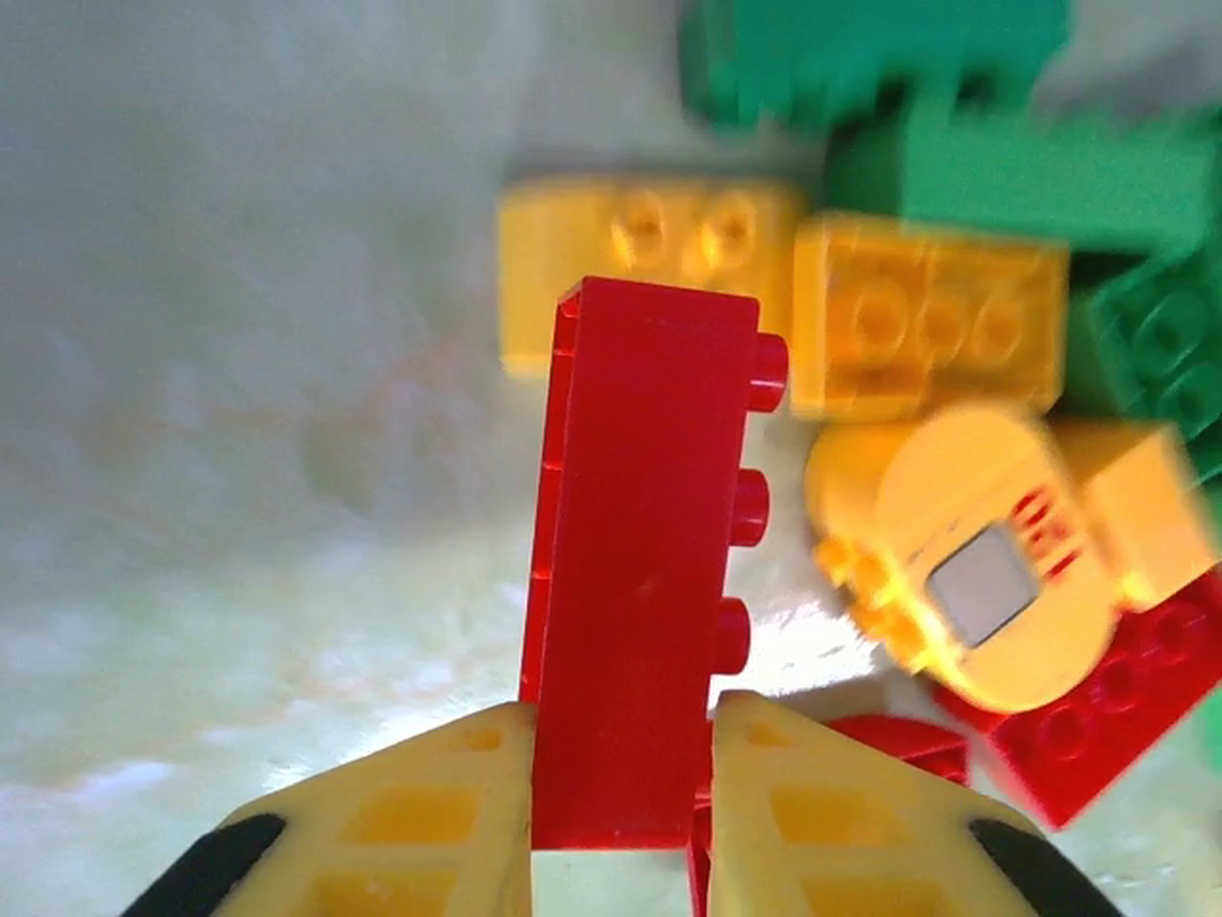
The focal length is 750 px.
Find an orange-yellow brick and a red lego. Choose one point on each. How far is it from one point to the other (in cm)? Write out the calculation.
Orange-yellow brick: at (919, 319), depth ≈ 13.7 cm
Red lego: at (659, 367), depth ≈ 7.8 cm
Difference across the image ≈ 5.4 cm
Depth difference = 13.7 - 7.8 = 5.9 cm
Total distance = √(difference across the image² + depth difference²) = √(5.4² + 5.9²) = 8.0 cm
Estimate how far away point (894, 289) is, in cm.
13.5
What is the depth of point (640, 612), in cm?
8.1
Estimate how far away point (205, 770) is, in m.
0.147
